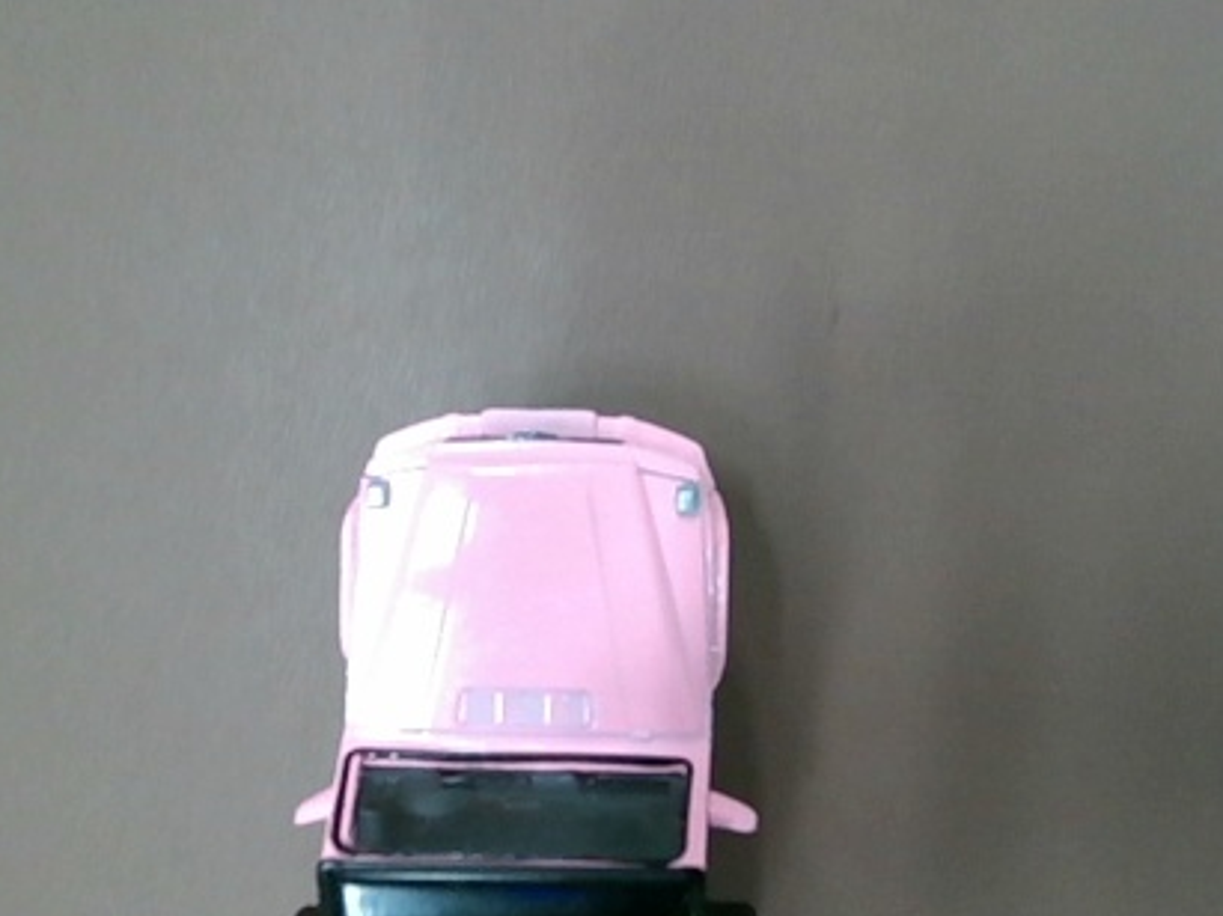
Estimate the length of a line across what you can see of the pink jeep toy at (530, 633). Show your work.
Real size ≈ 5.6 cm
Opposite edges: (525, 860), (536, 411)
Size in the image = √((536 - 525)² + (860 - 411)²) = 449 px
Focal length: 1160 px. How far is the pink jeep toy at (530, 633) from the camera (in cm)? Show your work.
Distance from the camera = focal length · real size / size in the image = 1160 · 5.6 / 449 = 14.5 cm
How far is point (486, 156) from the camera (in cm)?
18.9
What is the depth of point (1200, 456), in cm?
18.4
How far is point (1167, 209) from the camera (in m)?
0.183
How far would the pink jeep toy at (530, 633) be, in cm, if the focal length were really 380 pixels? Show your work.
Distance from the camera = focal length · real size / size in the image = 380 · 5.6 / 449 = 4.7 cm
